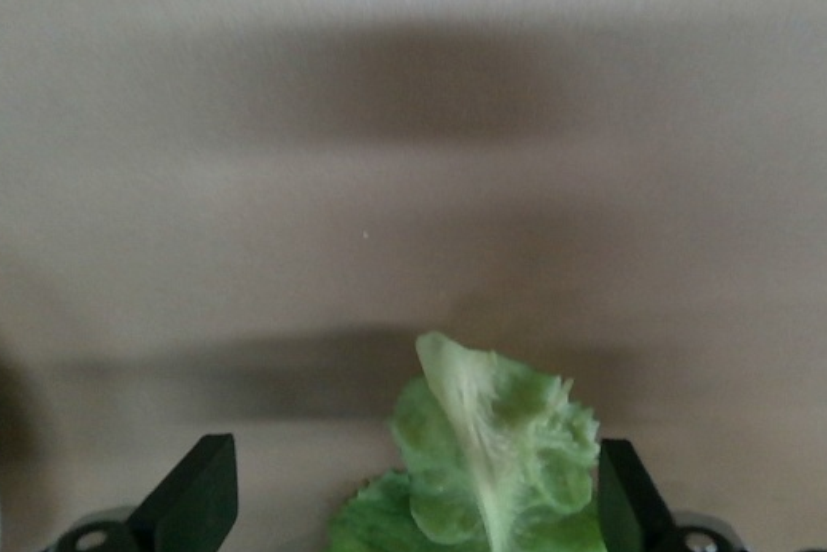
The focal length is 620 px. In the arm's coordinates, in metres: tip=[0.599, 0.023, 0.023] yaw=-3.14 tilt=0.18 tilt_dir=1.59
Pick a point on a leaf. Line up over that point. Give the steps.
Leaf: at (483, 498)
Going straight down, the gripper lands at: (426, 419)
Error right in the image ≈ 0.016 m
Error up in the image ≈ -0.018 m
Image right, in the arm's axes = (cos(yaw), sin(yaw)) = (cos(-3.14), sin(-3.14)) = (-1.000, -0.002)
Image up, in the arm's axes = (-sin(yaw), cos(yaw)) = (0.002, -1.000)
Move = error right × image right + error up × image up = 0.016 × (-1.000, -0.002) + (-0.018) × (0.002, -1.000) = (-0.016, 0.018) m
Goal = tip + move = (0.599, 0.023) + (-0.016, 0.018) = (0.583, 0.041) m
Distance to move = √((-0.016)² + 0.018²) = 0.024 m
Lined up to begin with (within 0.02 m)? 0.024 ≥ 0.02, so no
